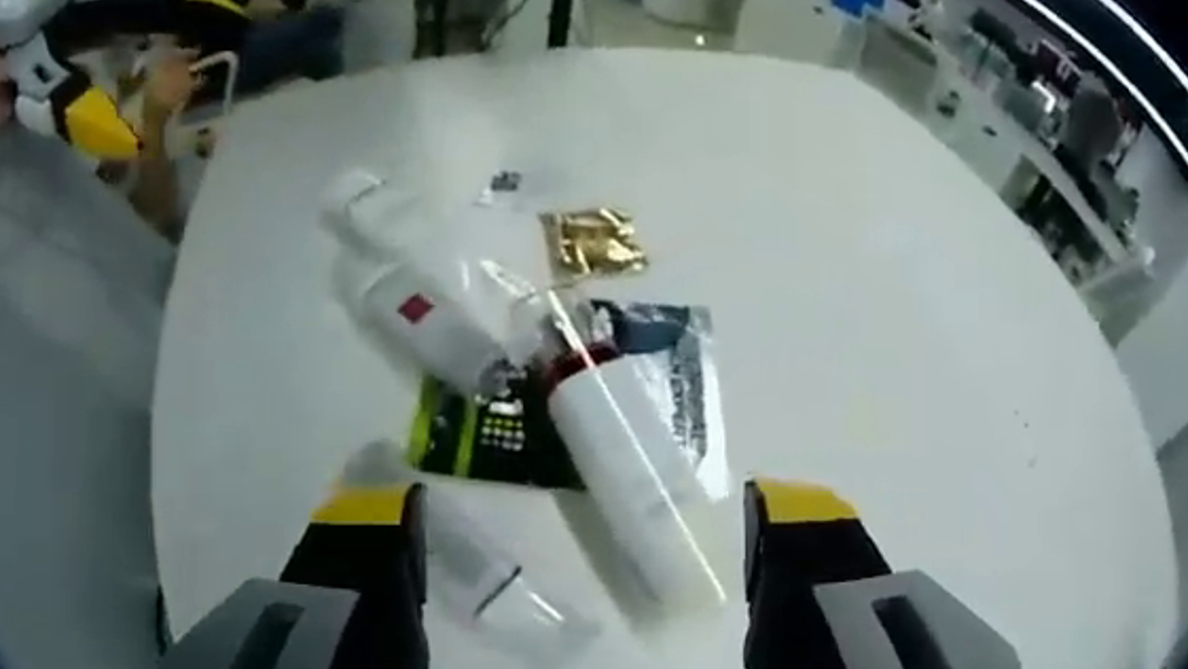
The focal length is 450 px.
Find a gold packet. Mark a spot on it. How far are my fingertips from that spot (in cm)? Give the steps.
Where the fingertips would meet: pixel (620, 472), depth: about 12.8 cm
Gold packet: pixel (587, 240), depth: about 30.9 cm
Forward = object depth - fingertip depth = 30.9 - 12.8 = 18.1 cm
Right of the fingertips: about -0.8 cm
Down from the fingertips: about -8.9 cm
Total distance = sqrt(forward^2 + right^2 + down^2) = sqrt(18.1^2 + (-0.8)^2 + (-8.9)^2) = 20.2 cm
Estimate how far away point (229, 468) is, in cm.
16.7
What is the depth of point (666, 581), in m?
0.150
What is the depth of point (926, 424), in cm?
24.3
